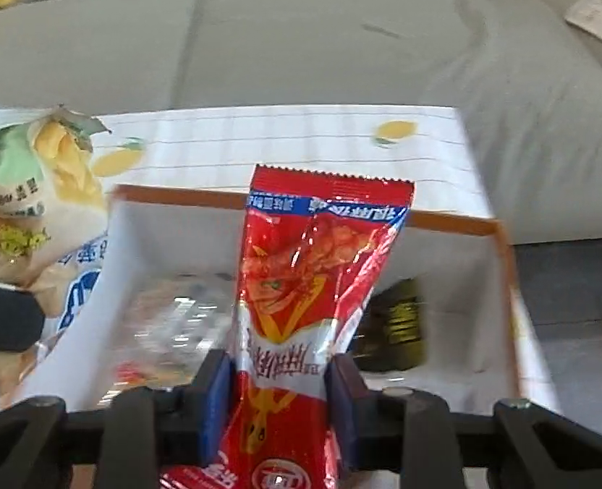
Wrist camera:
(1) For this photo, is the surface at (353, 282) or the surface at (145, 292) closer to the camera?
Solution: The surface at (353, 282)
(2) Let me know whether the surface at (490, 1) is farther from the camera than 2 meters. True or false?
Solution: False
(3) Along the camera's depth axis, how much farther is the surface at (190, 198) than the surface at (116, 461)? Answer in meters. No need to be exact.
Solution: Approximately 0.32 meters
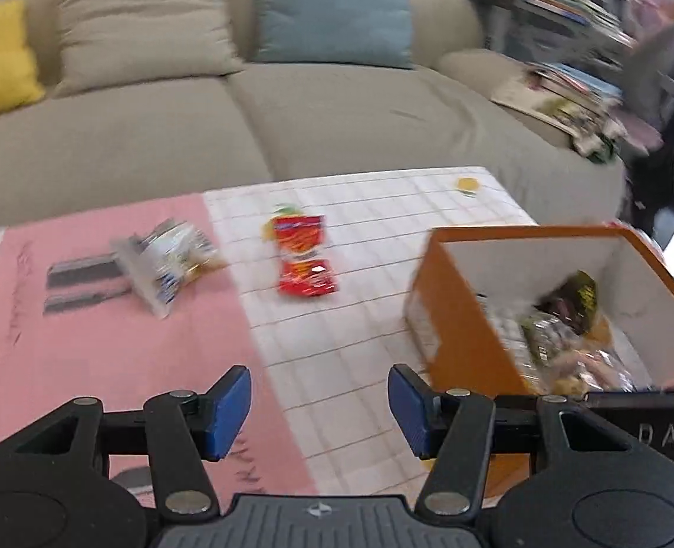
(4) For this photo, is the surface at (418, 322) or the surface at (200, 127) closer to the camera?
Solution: The surface at (418, 322)
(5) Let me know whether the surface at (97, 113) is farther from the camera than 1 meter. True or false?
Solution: False
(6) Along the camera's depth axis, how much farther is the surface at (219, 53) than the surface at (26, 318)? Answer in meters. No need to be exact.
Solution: Approximately 0.54 meters
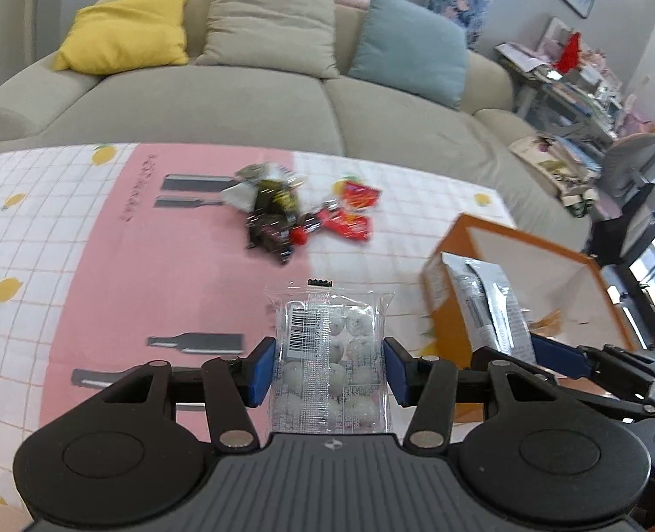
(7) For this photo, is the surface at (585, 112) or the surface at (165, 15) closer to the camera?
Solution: The surface at (165, 15)
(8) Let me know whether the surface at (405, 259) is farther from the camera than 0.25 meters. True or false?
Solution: True
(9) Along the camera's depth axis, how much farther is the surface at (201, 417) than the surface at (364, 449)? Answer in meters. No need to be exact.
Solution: Approximately 0.18 meters
